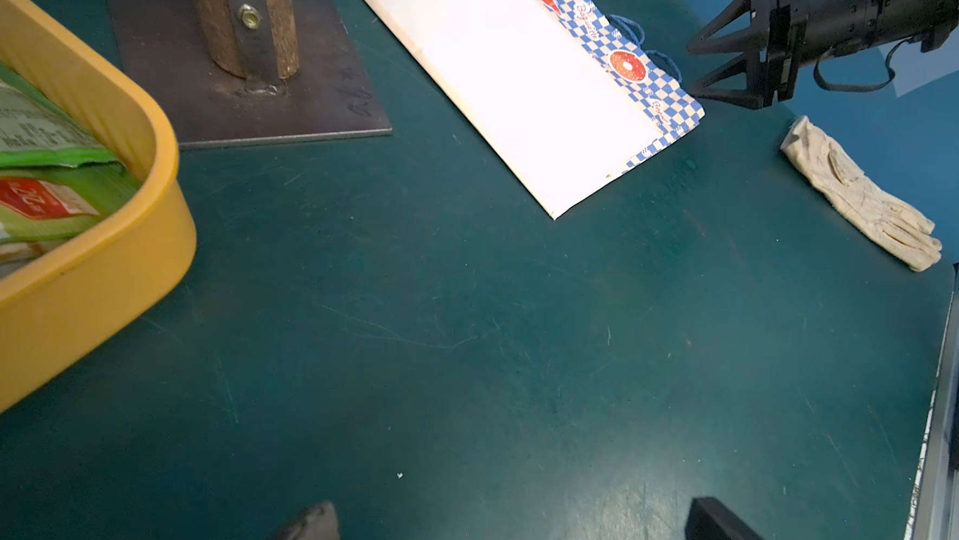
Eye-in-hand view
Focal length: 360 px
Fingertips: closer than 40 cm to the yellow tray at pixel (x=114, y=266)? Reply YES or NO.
YES
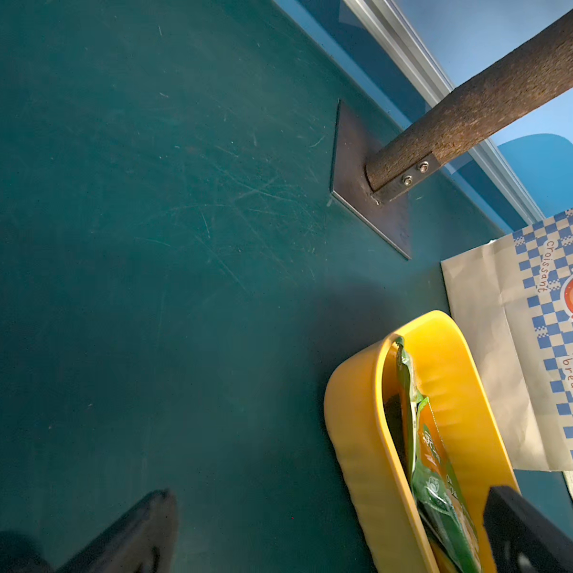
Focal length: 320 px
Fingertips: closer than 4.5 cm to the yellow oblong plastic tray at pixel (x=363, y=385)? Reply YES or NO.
NO
